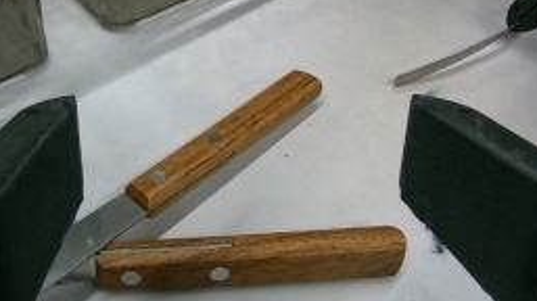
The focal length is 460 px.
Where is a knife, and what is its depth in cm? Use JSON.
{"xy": [187, 168], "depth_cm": 15.7}
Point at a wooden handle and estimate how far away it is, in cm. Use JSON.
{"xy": [335, 253], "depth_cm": 14.1}
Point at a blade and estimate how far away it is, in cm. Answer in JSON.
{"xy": [90, 233], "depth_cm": 13.9}
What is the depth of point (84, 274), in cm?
14.0
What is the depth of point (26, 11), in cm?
17.7
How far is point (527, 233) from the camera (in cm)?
6.8
